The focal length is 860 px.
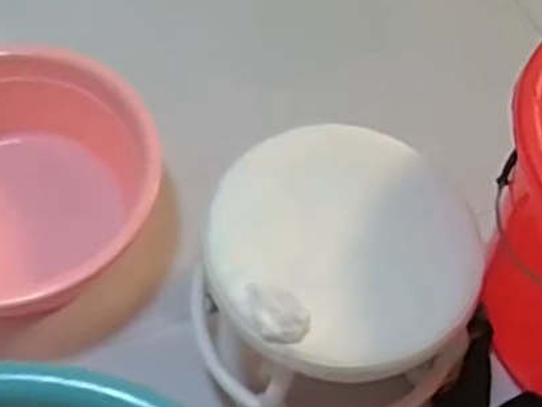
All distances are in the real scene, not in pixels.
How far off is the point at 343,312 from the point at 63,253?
0.33 m

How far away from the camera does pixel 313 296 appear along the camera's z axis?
2.243 ft

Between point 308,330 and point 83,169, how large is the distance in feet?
1.29

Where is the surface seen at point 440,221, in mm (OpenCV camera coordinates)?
(143, 15, 724)

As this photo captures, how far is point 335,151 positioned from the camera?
726mm

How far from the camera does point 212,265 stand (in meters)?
0.70

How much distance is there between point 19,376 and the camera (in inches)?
17.36

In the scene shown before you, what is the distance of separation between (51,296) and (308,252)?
27.1 centimetres

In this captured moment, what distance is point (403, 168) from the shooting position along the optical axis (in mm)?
735

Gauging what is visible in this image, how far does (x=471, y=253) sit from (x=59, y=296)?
1.274 ft

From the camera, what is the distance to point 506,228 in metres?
0.77

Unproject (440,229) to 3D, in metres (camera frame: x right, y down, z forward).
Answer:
(0.143, 0.022, 0.722)

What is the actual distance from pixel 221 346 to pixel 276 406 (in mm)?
143

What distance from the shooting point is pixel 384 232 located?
708mm

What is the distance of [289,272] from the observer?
27.24 inches

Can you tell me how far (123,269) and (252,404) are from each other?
20.2cm

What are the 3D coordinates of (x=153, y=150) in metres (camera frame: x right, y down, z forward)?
(-0.119, -0.054, 0.873)

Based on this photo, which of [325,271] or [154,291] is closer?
[325,271]

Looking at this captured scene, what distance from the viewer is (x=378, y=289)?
2.280 ft
